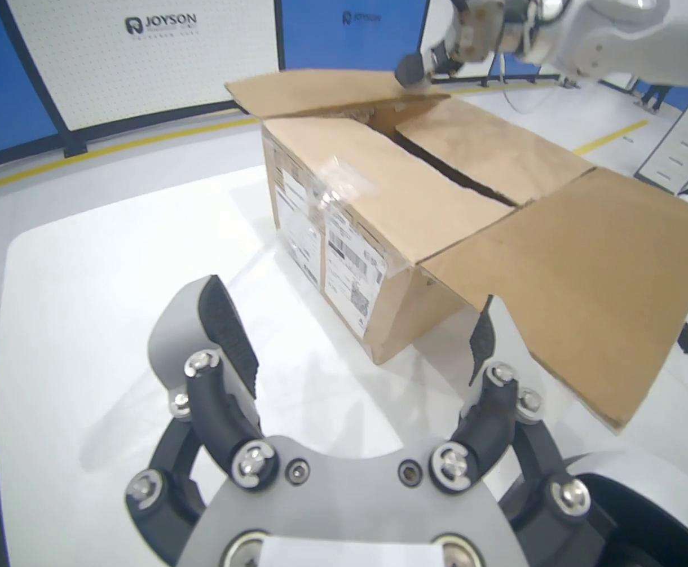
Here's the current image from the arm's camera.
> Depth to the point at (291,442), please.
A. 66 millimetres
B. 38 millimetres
A. 66 millimetres
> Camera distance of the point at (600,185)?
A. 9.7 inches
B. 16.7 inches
A. 9.7 inches
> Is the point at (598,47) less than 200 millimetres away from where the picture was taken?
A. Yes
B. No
B. No
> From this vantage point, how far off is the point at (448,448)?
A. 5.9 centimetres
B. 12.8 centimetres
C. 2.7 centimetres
A. 5.9 centimetres
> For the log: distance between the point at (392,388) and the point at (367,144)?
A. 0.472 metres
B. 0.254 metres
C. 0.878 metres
B. 0.254 metres
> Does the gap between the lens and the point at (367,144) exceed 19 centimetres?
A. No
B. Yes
B. Yes
